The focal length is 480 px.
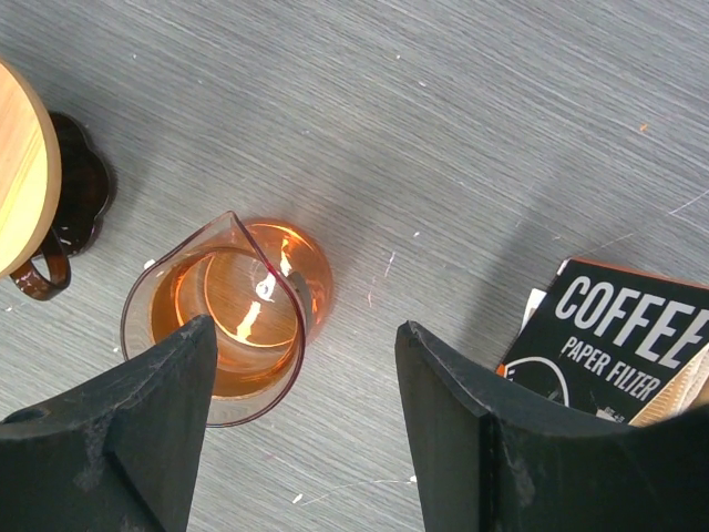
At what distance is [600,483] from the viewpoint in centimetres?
5.2

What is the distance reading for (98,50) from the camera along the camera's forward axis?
0.287 metres

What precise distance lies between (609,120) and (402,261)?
0.150 m

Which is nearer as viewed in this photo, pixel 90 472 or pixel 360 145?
pixel 90 472

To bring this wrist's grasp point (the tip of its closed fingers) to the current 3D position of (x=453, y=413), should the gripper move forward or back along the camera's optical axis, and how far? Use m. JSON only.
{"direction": "back", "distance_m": 0.057}

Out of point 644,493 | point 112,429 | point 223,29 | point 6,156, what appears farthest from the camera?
point 223,29

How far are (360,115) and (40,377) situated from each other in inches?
10.84

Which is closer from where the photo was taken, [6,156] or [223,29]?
[6,156]

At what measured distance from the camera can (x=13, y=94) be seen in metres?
0.198

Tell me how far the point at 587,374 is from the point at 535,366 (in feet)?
0.144

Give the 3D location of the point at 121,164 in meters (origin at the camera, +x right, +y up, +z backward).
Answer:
(-0.149, 0.065, -0.295)

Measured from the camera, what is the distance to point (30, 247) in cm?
21.0

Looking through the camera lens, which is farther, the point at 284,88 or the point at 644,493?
the point at 284,88

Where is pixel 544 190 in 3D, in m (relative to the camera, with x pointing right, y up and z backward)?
(0.116, 0.047, -0.305)

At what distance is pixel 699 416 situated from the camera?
4.0 centimetres

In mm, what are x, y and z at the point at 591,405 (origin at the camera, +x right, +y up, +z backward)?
(104, -62, -220)

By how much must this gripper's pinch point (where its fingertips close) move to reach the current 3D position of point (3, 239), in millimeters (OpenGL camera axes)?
(-144, 32, -56)

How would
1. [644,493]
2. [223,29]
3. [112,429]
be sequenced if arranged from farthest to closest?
[223,29] > [112,429] > [644,493]

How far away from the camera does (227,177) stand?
298mm

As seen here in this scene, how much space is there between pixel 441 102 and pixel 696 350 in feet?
0.616

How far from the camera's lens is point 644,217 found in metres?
0.309

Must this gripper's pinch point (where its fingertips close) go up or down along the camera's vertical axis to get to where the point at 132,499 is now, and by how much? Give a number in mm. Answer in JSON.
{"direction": "down", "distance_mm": 20}

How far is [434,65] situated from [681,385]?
211 millimetres

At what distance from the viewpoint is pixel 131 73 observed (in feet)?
0.949

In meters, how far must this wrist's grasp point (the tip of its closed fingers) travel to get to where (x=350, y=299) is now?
0.161

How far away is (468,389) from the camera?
91mm

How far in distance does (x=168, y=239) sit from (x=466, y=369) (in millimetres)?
248
